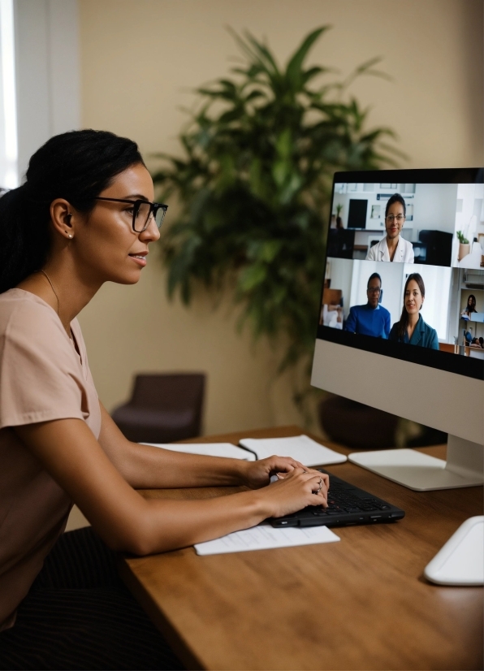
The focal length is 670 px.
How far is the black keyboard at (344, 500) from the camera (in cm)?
113.0
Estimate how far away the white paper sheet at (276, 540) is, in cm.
104.6
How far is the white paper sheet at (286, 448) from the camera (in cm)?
152.9
